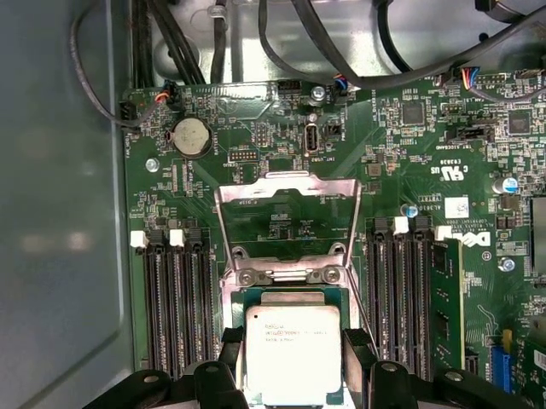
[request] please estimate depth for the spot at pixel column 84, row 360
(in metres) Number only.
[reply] 0.149
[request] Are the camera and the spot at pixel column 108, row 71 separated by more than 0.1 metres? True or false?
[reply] True.
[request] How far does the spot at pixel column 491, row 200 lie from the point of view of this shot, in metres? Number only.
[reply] 0.185
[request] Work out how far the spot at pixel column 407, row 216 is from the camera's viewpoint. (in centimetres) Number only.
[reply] 17.8
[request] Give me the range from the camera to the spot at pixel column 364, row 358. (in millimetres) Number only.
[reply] 116
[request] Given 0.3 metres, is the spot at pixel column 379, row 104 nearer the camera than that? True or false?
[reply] True.
